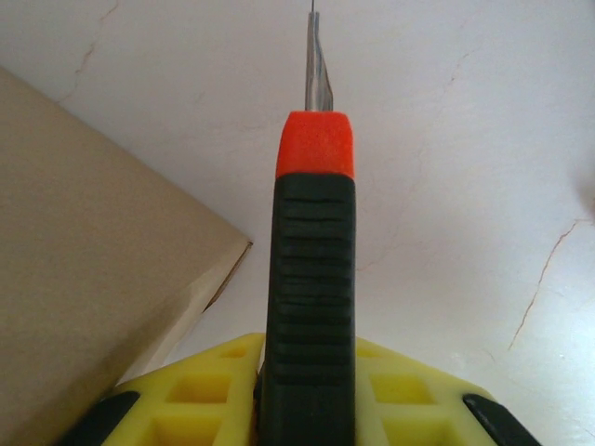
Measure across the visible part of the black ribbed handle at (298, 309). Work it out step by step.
Real span ≈ 1.4 cm
Endpoints: (268, 309), (353, 309)
Span in the image = 353 - 268 = 85 px
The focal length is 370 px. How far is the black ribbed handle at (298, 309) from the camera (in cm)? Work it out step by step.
Depth = focal length · real span / span in the image = 370 · 1.4 / 85 = 6.1 cm
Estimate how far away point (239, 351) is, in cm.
8.1
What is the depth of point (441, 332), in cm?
18.8
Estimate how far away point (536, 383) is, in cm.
18.8
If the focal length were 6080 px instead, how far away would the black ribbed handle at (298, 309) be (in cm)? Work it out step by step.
Depth = focal length · real span / span in the image = 6080 · 1.4 / 85 = 100.1 cm
